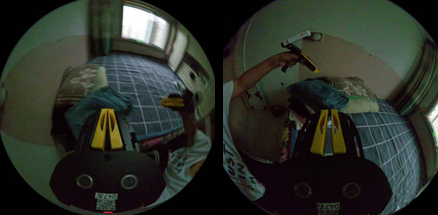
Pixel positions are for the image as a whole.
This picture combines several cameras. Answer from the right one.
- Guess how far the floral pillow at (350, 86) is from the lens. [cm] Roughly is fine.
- Depth: 81 cm.
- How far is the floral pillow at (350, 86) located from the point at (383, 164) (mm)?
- Roughly 955 mm.
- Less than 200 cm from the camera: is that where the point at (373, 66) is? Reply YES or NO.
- YES
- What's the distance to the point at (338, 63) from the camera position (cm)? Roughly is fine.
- Maybe 85 cm.
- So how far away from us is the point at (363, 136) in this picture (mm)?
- 608 mm, roughly.
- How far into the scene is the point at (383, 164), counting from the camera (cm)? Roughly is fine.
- The point at (383, 164) sits about 41 cm away.
